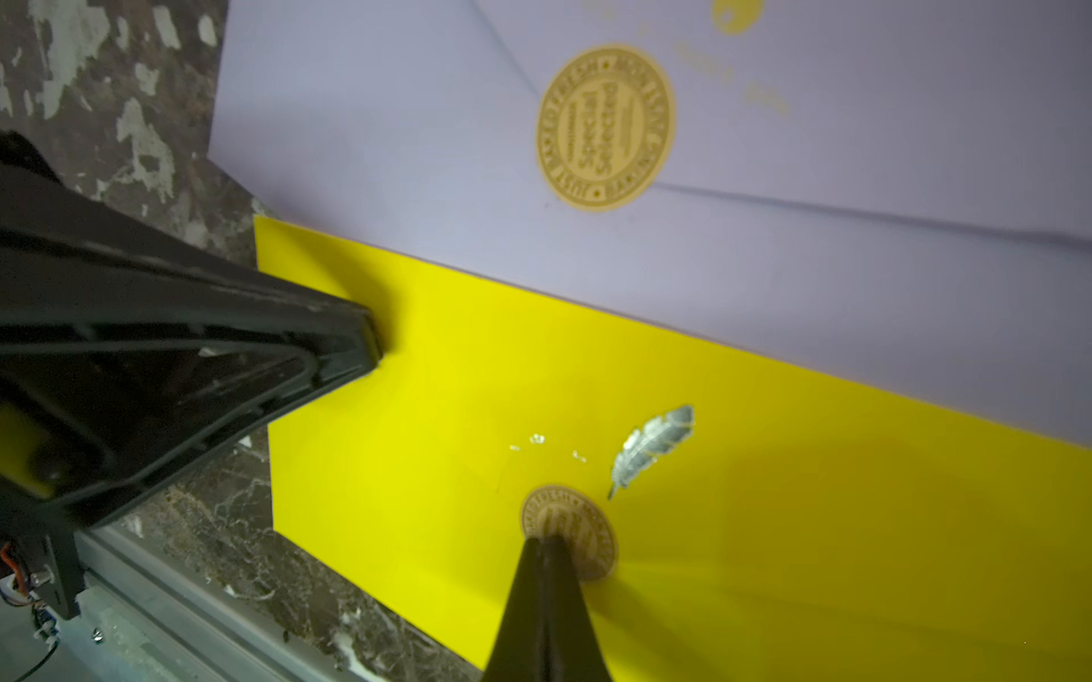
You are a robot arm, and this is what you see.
Do you know how wide the round seal sticker @ (604, 131) is?
1.0 in.
Where along the depth axis is the round seal sticker @ (604, 131), counting from the camera?
(A) 1.6 in
(B) 2.7 in
B
